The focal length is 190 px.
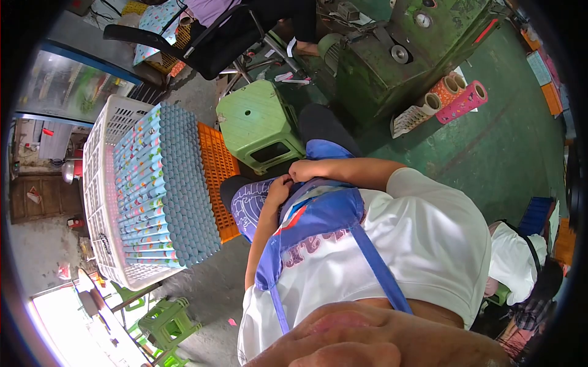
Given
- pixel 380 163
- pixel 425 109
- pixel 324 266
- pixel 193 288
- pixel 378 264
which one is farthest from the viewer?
pixel 193 288

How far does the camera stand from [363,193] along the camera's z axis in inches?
10.81

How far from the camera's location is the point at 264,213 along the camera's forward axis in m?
0.554

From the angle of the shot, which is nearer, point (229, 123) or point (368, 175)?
point (368, 175)

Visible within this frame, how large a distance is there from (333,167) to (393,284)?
383 mm

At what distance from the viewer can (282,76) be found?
3.915ft

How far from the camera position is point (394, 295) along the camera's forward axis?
0.141 m

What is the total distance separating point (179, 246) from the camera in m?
0.512

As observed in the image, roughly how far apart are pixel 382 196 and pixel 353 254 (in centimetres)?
9.4

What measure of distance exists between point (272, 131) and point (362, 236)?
597 millimetres

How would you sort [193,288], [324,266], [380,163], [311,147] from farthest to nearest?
[193,288] > [311,147] > [380,163] > [324,266]

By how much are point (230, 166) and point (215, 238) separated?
0.560 metres

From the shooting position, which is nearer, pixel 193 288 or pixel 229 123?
pixel 229 123

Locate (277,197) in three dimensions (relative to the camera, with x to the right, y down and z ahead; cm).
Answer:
(-5.1, 3.6, 58.0)

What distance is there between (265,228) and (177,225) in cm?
31.1

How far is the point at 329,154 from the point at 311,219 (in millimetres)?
328

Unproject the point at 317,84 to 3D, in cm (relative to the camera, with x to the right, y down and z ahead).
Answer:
(15.5, -68.6, 113.1)

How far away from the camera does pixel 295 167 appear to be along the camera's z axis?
0.612 m

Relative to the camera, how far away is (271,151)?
48.69 inches

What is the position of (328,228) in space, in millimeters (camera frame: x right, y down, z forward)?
(47, 57, 249)

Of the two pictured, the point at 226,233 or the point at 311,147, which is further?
the point at 226,233

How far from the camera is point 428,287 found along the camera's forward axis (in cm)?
12.4

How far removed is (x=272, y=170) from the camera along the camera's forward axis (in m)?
1.199
